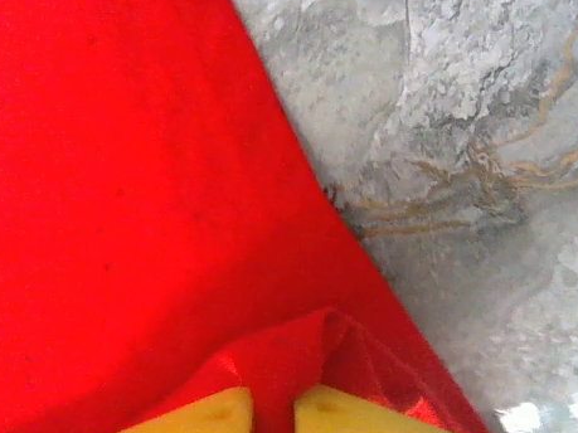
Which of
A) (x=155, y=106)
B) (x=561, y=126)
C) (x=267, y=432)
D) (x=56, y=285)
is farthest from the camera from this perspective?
(x=56, y=285)

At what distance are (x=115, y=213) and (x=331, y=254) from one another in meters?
0.07

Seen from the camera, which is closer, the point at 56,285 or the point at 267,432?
the point at 267,432

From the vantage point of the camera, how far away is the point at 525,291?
0.397ft

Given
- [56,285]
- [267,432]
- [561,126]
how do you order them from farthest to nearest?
1. [56,285]
2. [561,126]
3. [267,432]

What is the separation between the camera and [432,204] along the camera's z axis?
4.86 inches

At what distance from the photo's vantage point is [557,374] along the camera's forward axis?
122 millimetres

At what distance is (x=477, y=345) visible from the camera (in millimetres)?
126

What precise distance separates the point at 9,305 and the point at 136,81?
0.09 meters

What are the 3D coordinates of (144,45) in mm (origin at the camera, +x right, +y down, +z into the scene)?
(-40, -47, 134)

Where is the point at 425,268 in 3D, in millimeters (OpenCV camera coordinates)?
(34, 13, 127)

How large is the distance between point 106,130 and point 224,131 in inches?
1.46

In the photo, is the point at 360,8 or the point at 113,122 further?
the point at 113,122

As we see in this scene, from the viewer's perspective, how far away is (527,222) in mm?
118

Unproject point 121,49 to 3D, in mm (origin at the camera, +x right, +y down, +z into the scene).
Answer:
(-47, -47, 136)

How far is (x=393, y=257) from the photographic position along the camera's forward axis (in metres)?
0.13

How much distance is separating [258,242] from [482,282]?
0.192 ft

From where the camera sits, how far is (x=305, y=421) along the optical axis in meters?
0.07

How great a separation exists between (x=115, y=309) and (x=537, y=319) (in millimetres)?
120

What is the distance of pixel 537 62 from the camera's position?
0.11m

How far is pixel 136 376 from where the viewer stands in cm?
15.6

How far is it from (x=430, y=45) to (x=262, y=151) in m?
0.05

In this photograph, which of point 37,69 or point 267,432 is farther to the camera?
point 37,69
